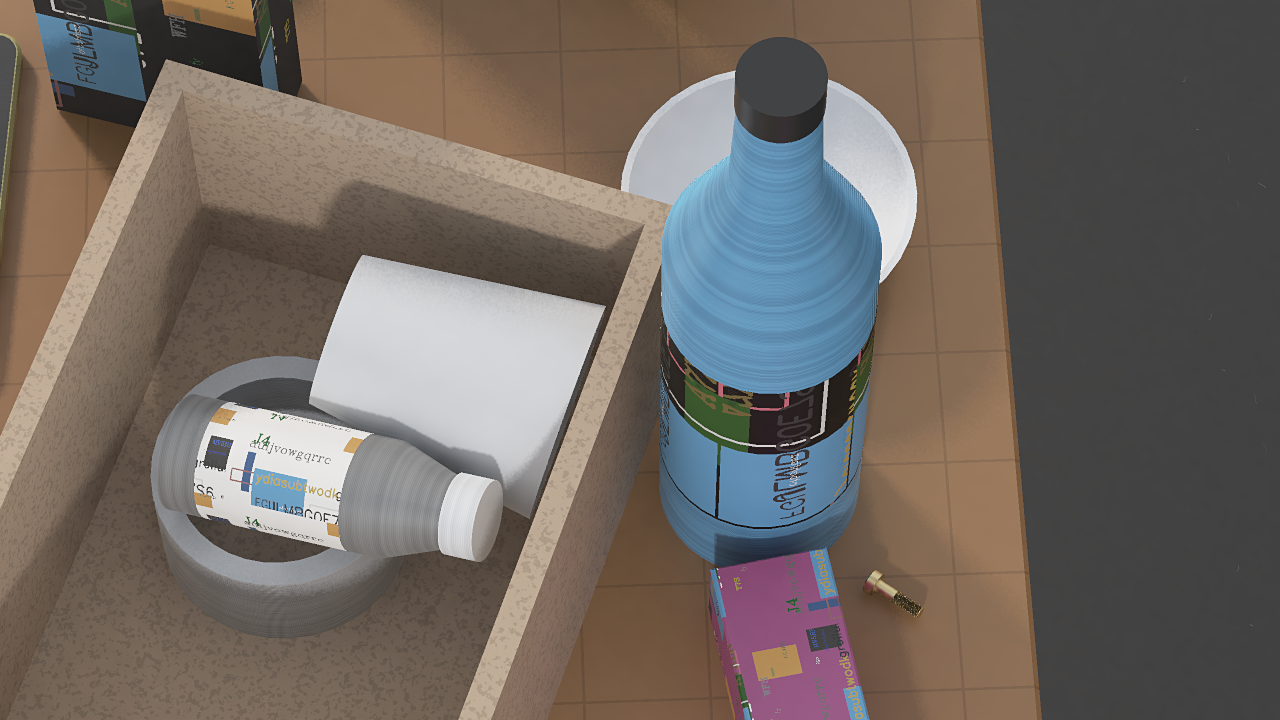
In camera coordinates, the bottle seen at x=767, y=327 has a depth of 1.6 m.
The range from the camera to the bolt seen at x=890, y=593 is 1.7 m.
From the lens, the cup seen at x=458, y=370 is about 1.6 m away.
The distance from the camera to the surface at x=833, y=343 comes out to 1.6 m.
